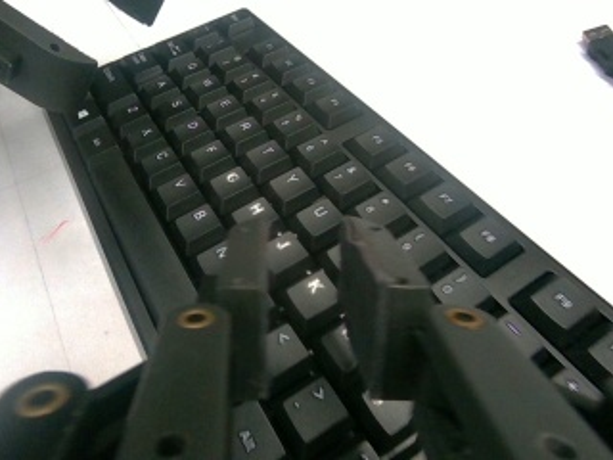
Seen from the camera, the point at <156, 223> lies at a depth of 153 millimeters.
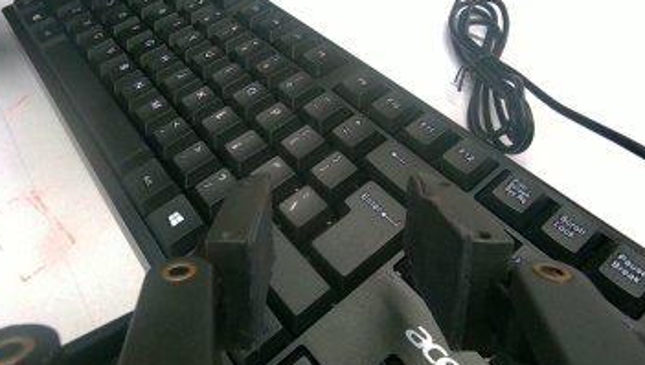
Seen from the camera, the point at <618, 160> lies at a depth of 177 millimeters.
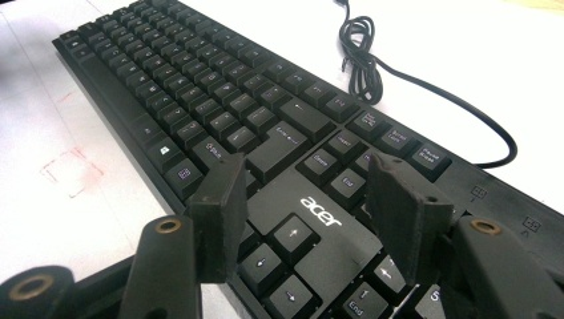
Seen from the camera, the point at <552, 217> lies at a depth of 127 millimeters.
